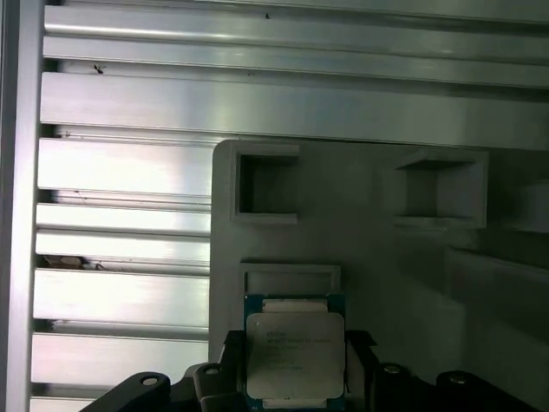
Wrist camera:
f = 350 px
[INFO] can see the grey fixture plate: 1
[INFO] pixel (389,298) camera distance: 20.5 cm
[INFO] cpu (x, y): (295,355)
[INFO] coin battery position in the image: not in view
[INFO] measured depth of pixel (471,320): 20.7 cm
